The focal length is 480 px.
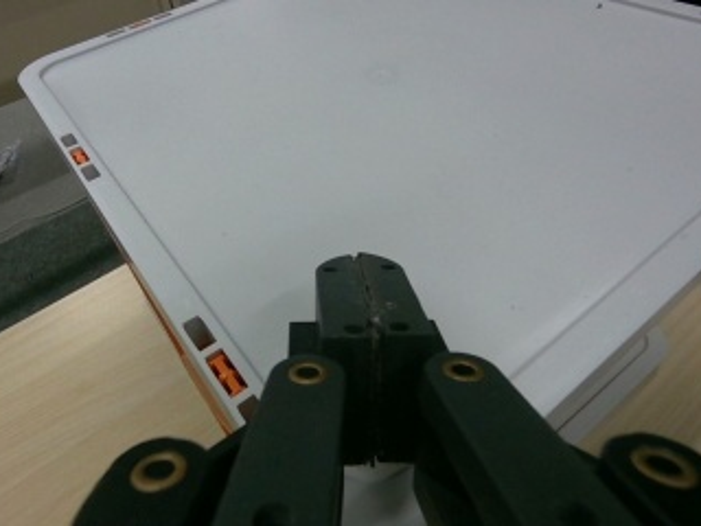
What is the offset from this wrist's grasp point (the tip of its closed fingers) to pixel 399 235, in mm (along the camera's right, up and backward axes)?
(12, 15, -19)

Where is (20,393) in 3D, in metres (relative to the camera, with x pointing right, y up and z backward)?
(-0.212, -0.084, -0.290)

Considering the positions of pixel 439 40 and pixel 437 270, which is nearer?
pixel 437 270

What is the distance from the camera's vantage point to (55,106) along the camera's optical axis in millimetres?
189

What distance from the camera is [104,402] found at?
284 mm

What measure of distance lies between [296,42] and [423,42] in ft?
0.187

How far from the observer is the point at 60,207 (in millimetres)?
1398

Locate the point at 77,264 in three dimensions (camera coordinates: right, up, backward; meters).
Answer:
(-0.737, -0.003, -1.232)

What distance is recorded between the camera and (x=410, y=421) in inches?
3.10

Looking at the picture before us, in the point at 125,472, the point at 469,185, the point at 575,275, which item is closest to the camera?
the point at 125,472

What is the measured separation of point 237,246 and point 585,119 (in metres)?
0.122

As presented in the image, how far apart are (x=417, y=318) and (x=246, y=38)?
0.194m

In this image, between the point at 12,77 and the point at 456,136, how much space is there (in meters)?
1.429

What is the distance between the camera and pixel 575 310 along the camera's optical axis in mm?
113

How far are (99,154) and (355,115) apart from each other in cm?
9.4

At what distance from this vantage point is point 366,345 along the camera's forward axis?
7.6 centimetres

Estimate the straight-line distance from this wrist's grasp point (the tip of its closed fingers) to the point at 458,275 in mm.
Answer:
28

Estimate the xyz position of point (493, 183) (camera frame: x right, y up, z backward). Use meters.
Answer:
(0.043, 0.024, -0.146)

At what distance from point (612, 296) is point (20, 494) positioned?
0.996 ft

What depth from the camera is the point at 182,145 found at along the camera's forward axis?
16.7 cm

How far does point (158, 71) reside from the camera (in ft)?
0.675

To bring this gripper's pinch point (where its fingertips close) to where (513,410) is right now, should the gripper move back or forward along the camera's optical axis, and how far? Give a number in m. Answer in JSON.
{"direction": "back", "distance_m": 0.051}

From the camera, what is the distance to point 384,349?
2.98 inches

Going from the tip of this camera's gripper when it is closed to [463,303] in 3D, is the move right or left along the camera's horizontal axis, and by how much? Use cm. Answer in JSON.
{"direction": "right", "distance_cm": 2.4}

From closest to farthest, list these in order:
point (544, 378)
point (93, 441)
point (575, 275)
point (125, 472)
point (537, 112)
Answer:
1. point (125, 472)
2. point (544, 378)
3. point (575, 275)
4. point (537, 112)
5. point (93, 441)

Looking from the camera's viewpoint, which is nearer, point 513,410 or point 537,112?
point 513,410

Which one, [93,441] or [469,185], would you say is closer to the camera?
[469,185]
